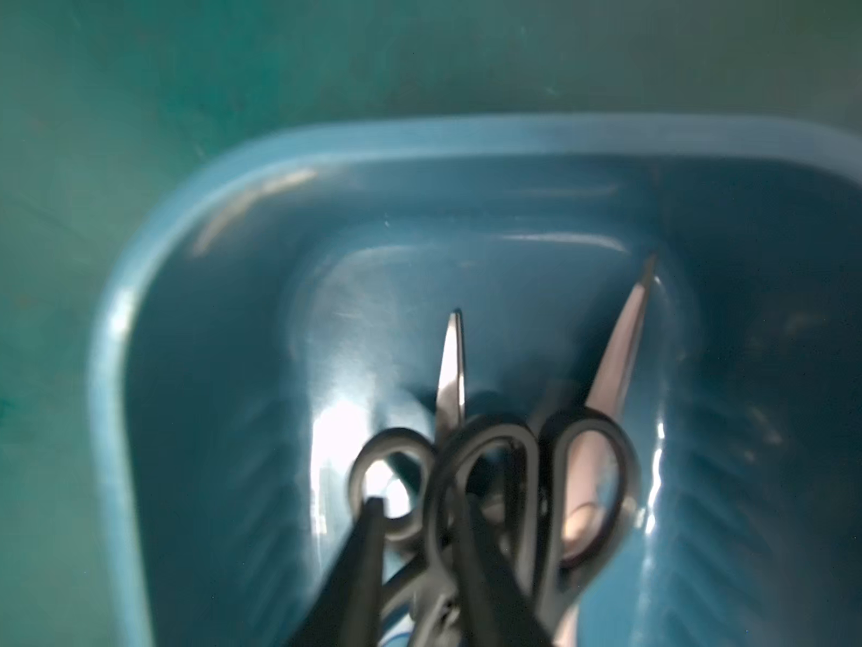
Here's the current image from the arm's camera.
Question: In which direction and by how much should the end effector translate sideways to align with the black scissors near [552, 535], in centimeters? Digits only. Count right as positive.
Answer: 3.7

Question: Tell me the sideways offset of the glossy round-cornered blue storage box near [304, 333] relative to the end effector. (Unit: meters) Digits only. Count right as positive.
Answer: -0.040

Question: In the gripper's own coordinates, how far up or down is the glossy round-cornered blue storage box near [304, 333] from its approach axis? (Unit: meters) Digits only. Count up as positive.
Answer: 0.026

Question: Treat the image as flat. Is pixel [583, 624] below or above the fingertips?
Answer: below

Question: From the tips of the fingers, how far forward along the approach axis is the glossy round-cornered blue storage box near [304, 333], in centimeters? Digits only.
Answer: 5.3

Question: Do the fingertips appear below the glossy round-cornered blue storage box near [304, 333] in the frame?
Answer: yes

